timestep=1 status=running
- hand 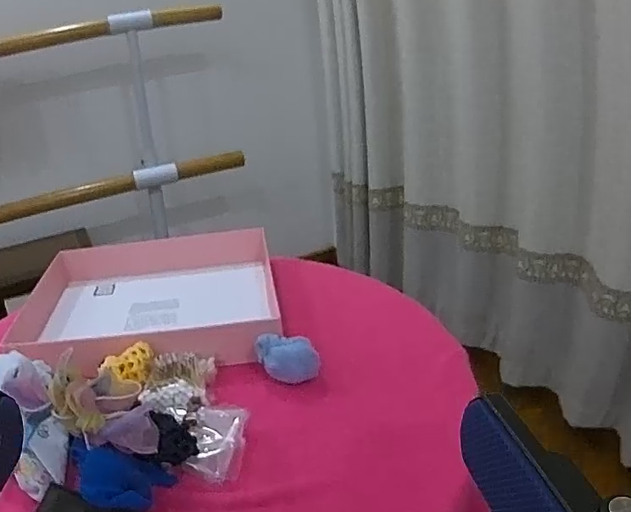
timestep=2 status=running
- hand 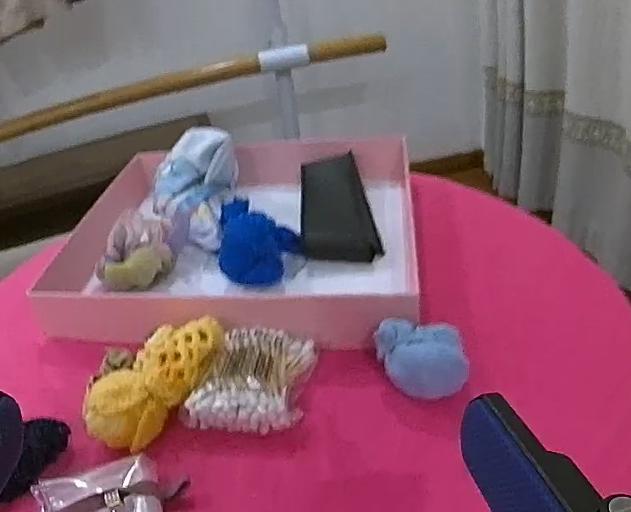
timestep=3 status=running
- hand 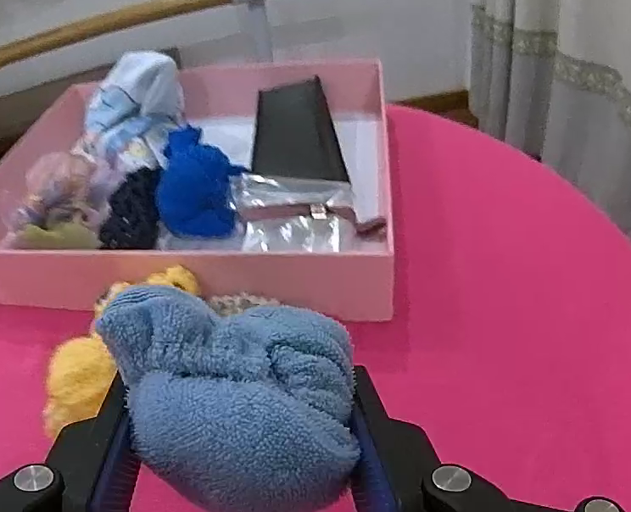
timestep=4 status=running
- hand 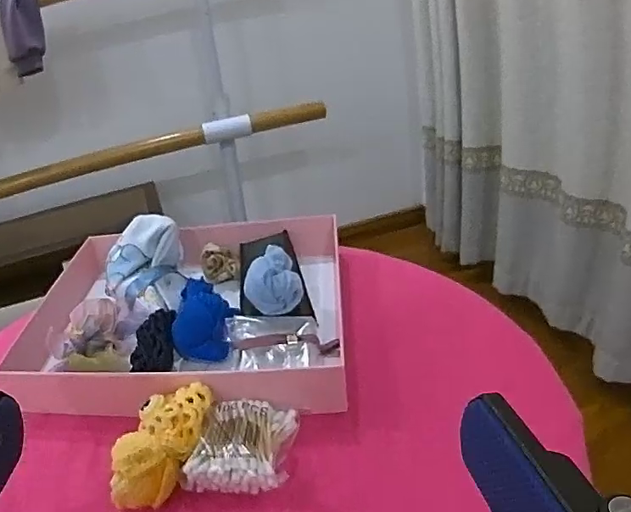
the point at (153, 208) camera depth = 149.7 centimeters
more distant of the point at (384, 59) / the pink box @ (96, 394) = the point at (384, 59)
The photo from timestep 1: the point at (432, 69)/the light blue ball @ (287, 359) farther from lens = the point at (432, 69)
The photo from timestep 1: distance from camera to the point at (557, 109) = 114.5 centimeters
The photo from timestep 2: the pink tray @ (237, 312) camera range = 34.1 centimeters
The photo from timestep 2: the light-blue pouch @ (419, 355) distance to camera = 29.1 centimeters
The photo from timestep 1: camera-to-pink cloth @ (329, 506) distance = 34.8 centimeters
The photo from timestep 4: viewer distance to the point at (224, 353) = 43.4 centimeters
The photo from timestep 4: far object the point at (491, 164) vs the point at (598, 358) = the point at (491, 164)
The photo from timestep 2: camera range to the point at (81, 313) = 36.1 centimeters
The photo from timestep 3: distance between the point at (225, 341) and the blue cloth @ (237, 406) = 1.5 centimeters
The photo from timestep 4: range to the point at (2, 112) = 140.2 centimeters
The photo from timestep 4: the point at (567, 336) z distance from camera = 149.4 centimeters
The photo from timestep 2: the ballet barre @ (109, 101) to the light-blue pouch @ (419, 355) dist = 120.4 centimeters
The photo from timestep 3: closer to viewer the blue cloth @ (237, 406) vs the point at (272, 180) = the blue cloth @ (237, 406)
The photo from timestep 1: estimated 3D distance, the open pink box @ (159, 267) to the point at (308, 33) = 156.8 centimeters
